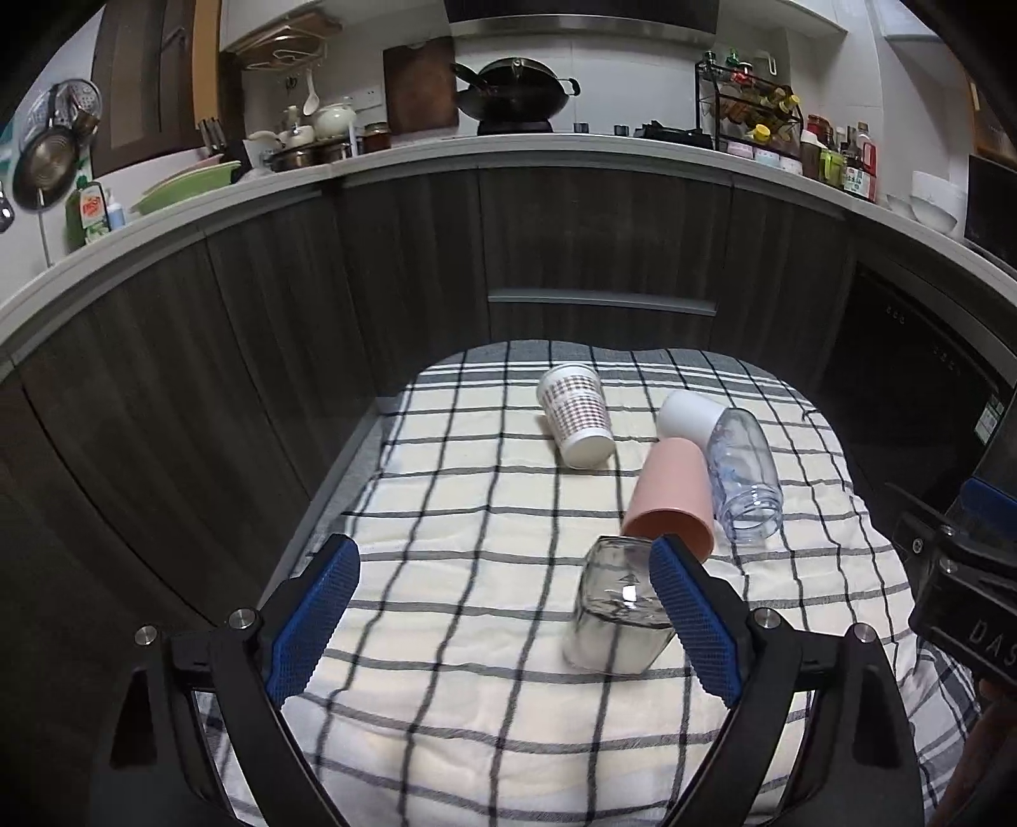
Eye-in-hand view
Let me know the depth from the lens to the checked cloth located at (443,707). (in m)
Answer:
Depth: 0.212 meters.
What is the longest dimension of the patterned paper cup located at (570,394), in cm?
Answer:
Around 11.1 centimeters long.
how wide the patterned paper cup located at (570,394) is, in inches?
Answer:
Approximately 2.3 inches.
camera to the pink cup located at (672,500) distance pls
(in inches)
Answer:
It's about 10.1 inches away.
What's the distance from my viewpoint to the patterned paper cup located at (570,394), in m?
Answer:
I'd say 0.385 meters.
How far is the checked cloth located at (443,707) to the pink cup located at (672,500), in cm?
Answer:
I'd say 21.5 centimeters.
